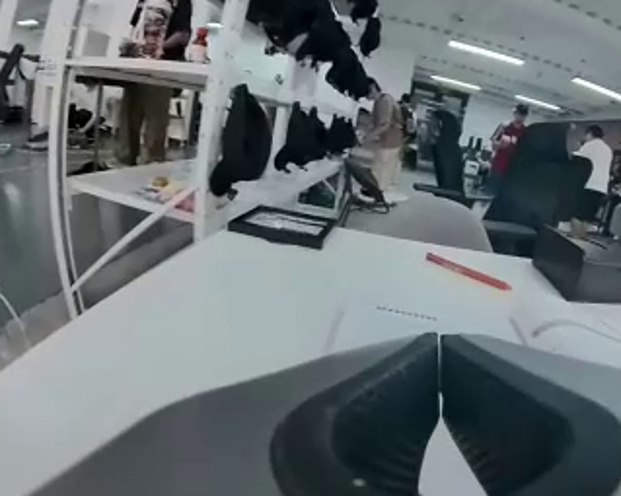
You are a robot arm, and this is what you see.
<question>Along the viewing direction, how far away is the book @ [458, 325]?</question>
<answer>Approximately 26.3 centimeters.</answer>
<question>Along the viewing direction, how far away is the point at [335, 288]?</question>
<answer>Approximately 35.2 centimeters.</answer>
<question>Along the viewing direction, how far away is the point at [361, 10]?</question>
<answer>Approximately 133.9 centimeters.</answer>
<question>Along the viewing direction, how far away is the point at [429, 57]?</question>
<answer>Approximately 385.5 centimeters.</answer>
